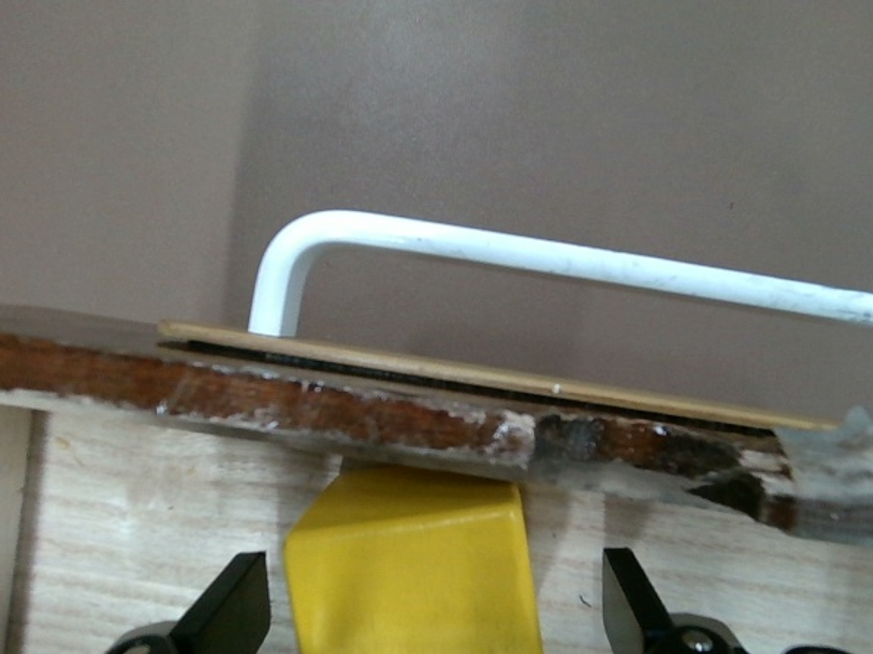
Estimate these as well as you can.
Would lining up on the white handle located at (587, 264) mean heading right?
yes

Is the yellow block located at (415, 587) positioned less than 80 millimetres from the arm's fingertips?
yes

